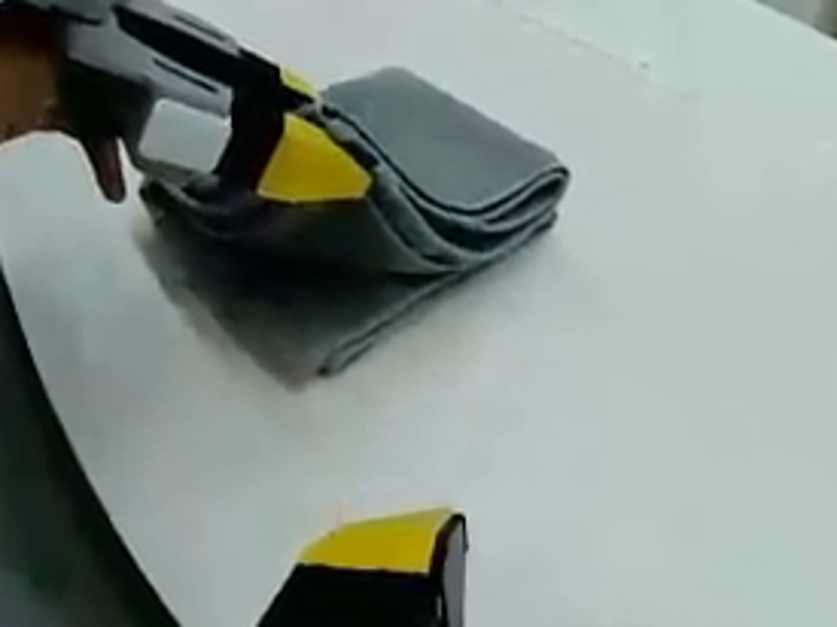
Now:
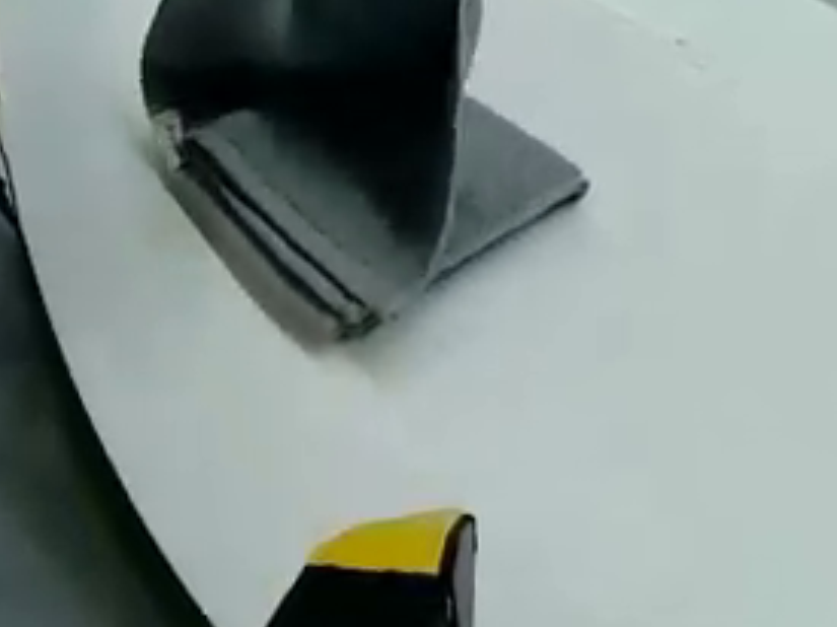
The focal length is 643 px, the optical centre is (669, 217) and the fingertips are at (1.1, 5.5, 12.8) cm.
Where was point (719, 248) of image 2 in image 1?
[693, 266]
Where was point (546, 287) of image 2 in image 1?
[525, 310]
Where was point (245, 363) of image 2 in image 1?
[227, 391]
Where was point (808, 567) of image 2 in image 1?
[798, 574]
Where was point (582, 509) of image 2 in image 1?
[571, 522]
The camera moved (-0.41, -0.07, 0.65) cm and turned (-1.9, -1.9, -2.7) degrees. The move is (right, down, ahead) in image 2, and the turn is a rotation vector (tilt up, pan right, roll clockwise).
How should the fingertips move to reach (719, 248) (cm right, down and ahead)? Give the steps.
Match in image 1: (693, 266)
Lens distortion: small
Without the rotation = (693, 266) rotated by (1.9, 1.9, 2.7) degrees = (712, 246)
Disparity in x = 712 − 719 = -7 px, too small to triangulate
Estimated depth ≈ 39.2 cm
Right of the camera = (x − centre x) × depth ÷ focal length = (719 − 669) × 39.2 ÷ 643 = 3.0 cm
Down from the camera = (y − centre y) × depth ÷ focal length = (248 − 217) × 39.2 ÷ 643 = 1.9 cm
From the fingertips = (right, down, depth) − fingertips = (3.0, 1.9, 39.2) − (1.1, 5.5, 12.8) = (1.9, -3.6, 26.4) cm
Would closing now pinch that exact spot? no
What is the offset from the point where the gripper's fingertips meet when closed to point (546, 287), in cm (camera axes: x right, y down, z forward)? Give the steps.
Match in image 1: (525, 310)
Lens distortion: small
Without the rotation = (525, 310) rotated by (1.9, 1.9, 2.7) degrees = (544, 281)
Disparity in y = 281 − 287 = -6 px, too small to triangulate
Estimated depth ≈ 31.5 cm
Right of the camera ≈ -6.2 cm
Down from the camera ≈ 3.5 cm
From the fingertips = (right, down, depth) − fingertips = (-6.2, 3.5, 31.5) − (1.1, 5.5, 12.8) = (-7.3, -2.0, 18.7) cm
Would closing now pinch that exact spot? no
